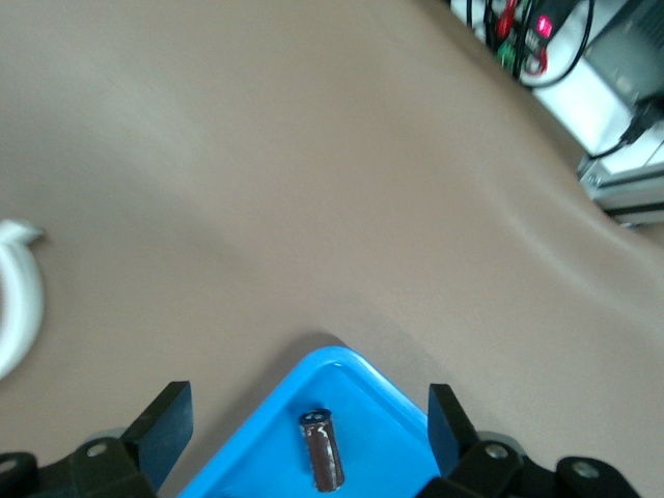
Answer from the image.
the dark brown electrolytic capacitor at (316,420) approach depth from the jaw tips: 0.159 meters.
